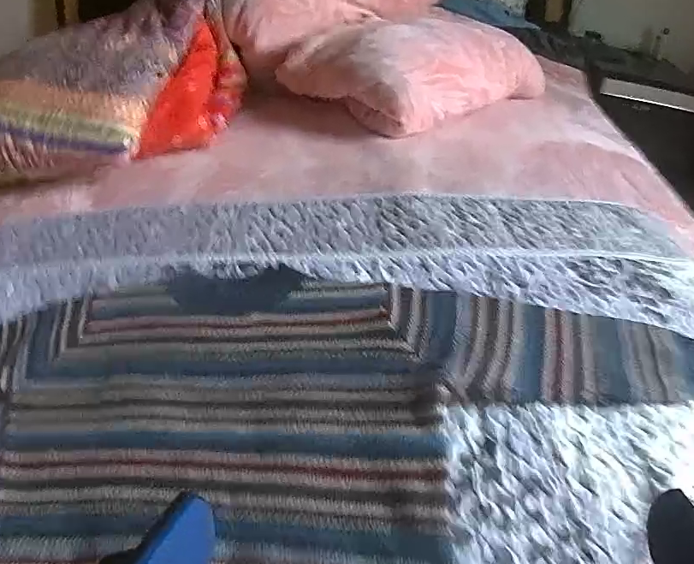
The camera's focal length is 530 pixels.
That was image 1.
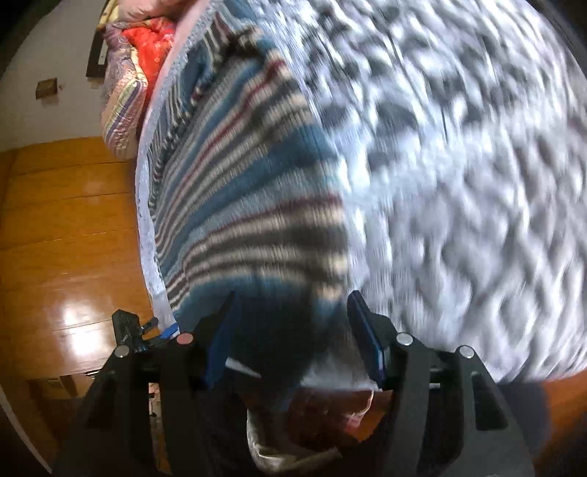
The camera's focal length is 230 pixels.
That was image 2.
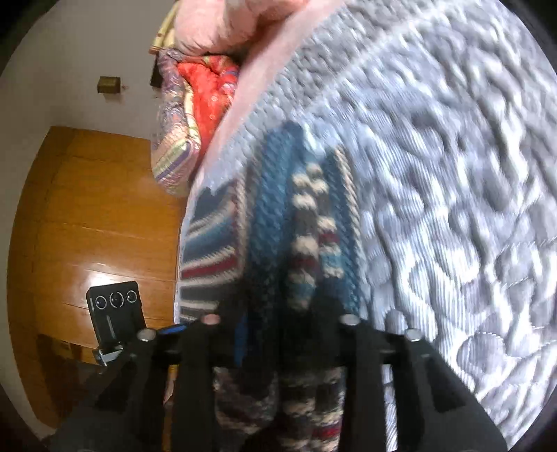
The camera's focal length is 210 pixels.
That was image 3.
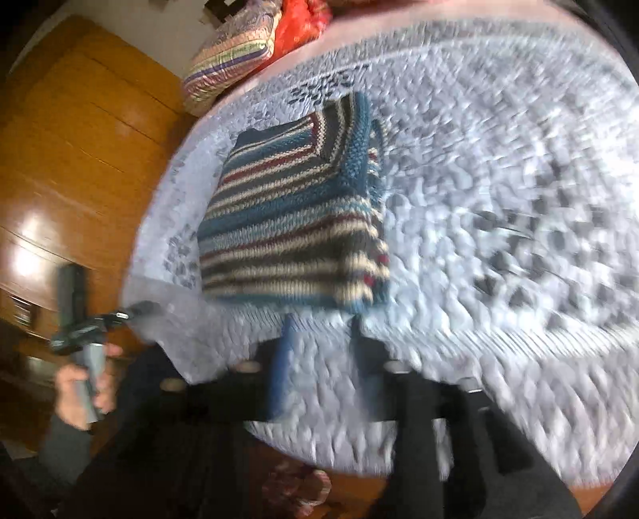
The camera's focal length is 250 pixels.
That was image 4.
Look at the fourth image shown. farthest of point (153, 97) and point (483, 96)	point (153, 97)
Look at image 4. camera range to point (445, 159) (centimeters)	21.5
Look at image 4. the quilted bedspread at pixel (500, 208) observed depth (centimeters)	17.3
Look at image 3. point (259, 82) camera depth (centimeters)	36.4
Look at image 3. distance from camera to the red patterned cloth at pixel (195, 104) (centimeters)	57.5
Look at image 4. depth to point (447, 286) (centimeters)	18.6
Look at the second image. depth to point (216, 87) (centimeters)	21.5
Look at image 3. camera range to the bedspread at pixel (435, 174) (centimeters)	8.0
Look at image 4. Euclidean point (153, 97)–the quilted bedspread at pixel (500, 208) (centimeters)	237.3
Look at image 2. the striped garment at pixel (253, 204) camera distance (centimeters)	18.8
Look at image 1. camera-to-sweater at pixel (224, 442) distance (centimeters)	50.0
